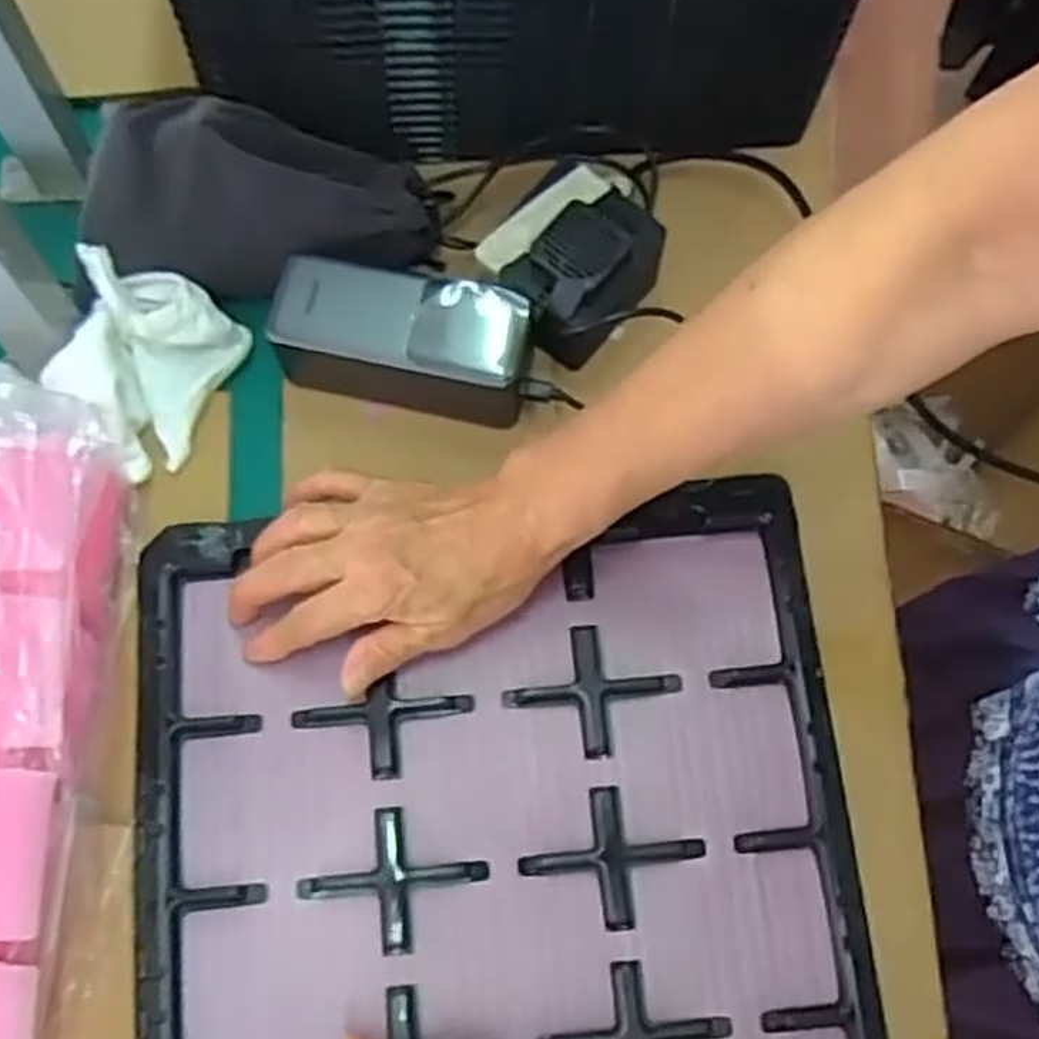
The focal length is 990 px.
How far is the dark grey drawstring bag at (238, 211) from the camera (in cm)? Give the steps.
Edge pixels: (93, 156), (433, 254)
Real span ≈ 18.8 cm
Apparent span = sqrt((433 - 93)^2 + (254 - 156)^2) = 354 px
Depth = focal length * real span / apparent span = 990 * 18.8 / 354 = 52.6 cm
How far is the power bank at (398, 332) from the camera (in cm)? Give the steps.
Edge pixels: (269, 308), (529, 364)
Real span ≈ 14.0 cm
Apparent span = sqrt((529 - 269)^2 + (364 - 308)^2) = 266 px
Depth = focal length * real span / apparent span = 990 * 14.0 / 266 = 52.1 cm
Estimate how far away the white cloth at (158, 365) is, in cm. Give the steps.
Edge pixels: (218, 305), (122, 474)
Real span ≈ 10.0 cm
Apparent span = sqrt((218 - 122)^2 + (474 - 305)^2) = 194 px
Depth = focal length * real span / apparent span = 990 * 10.0 / 194 = 51.0 cm
